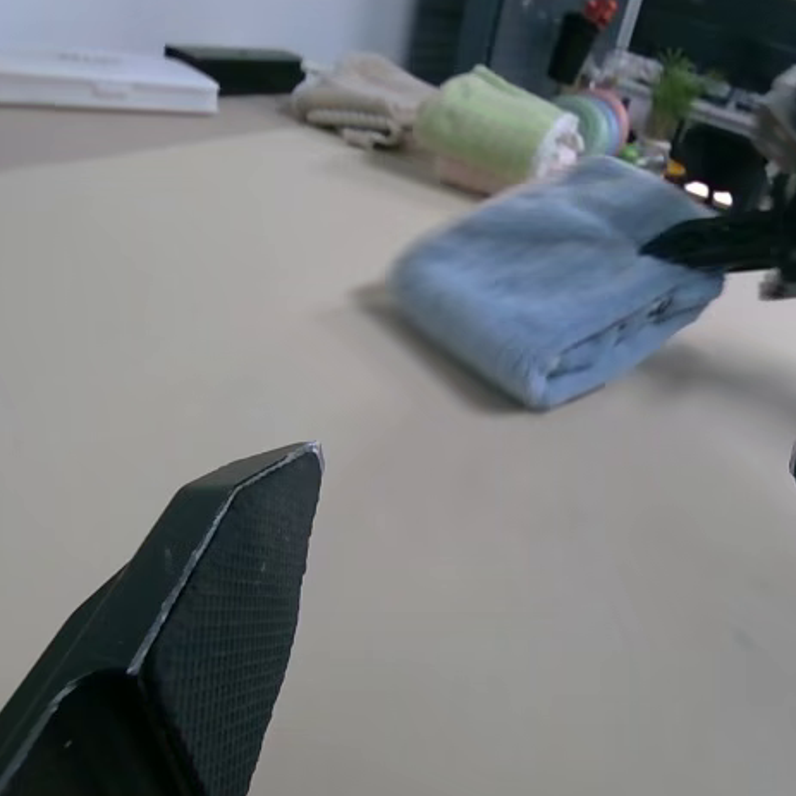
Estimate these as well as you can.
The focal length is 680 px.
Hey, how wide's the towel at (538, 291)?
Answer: 11.4 cm
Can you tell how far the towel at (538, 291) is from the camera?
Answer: 33.1 cm
